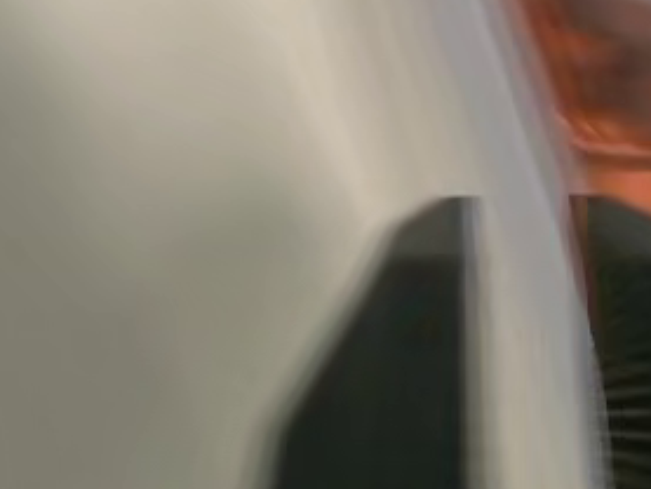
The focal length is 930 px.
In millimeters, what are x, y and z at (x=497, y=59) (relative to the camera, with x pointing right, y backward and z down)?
(37, -198, -40)

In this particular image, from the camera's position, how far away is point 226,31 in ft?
0.50

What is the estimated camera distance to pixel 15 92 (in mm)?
126

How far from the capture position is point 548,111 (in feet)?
0.67

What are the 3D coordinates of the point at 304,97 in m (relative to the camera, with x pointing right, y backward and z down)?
(-0.003, -0.160, -0.025)

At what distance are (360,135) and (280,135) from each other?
0.02m

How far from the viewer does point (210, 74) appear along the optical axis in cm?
14.8

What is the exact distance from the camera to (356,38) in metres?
0.17

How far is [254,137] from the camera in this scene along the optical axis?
5.86 inches

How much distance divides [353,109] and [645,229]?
8.9 centimetres

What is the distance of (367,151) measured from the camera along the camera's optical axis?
0.17 meters

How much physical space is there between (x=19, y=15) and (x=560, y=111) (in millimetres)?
121

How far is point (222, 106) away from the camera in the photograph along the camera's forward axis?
0.482ft

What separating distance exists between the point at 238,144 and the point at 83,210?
0.097 ft

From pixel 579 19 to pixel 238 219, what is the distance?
0.13m

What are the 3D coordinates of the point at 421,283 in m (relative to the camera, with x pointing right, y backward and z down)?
(0.008, -0.080, 0.003)

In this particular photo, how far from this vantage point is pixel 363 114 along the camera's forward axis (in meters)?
0.17

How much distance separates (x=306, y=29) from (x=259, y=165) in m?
0.03
